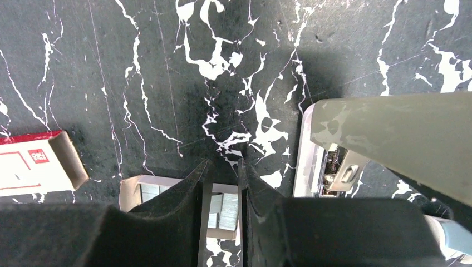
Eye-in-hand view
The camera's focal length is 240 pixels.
what sideways move puts the gripper in line with the red-and-white box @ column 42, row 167? Use centimetres. A rough figure will do. Say it as you would aloud. Eleven centimetres left.
